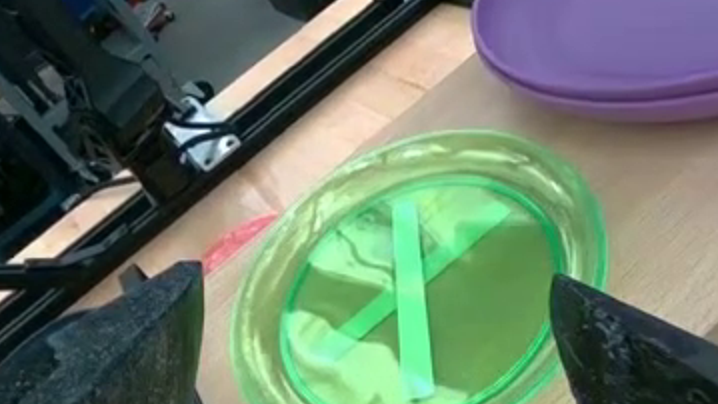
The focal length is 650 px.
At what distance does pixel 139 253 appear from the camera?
66.4 centimetres

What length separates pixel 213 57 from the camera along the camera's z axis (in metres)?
3.008

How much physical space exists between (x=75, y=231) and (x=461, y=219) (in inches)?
23.15

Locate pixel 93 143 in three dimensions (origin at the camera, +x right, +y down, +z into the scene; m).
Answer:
(-0.263, -0.058, 0.619)

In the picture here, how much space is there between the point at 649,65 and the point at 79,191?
2739 millimetres

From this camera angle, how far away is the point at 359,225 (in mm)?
320

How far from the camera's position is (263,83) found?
779 mm

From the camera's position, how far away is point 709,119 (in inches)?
10.29

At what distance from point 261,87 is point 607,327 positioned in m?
0.715

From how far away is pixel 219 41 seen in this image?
3108 mm

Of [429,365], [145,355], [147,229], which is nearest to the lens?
[145,355]

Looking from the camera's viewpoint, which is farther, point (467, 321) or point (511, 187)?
point (511, 187)

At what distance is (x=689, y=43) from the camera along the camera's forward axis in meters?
0.292

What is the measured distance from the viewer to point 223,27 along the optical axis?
10.618 feet

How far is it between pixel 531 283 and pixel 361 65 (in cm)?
51.1

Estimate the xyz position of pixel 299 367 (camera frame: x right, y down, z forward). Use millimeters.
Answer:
(-26, 69, 274)

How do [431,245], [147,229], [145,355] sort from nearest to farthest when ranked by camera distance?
1. [145,355]
2. [431,245]
3. [147,229]

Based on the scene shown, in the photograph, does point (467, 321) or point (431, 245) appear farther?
point (431, 245)

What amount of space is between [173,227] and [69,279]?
0.380ft

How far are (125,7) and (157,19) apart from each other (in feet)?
2.797

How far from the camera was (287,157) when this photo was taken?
0.664 m

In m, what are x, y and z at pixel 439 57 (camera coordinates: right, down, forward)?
(0.081, -0.149, 0.670)
